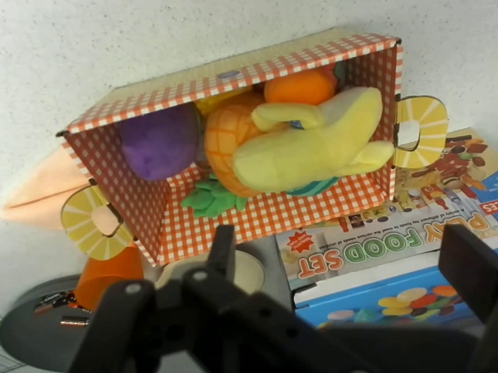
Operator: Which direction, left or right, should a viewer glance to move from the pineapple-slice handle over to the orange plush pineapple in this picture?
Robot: right
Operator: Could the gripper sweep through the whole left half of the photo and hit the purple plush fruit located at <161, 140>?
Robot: yes
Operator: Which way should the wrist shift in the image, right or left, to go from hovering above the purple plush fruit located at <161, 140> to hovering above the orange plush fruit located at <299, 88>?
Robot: right
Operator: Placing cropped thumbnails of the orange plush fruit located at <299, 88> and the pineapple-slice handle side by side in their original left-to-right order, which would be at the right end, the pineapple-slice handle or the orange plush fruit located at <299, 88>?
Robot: the orange plush fruit
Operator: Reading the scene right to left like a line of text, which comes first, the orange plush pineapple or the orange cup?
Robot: the orange plush pineapple
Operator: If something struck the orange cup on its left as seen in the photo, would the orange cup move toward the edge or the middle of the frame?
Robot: the middle
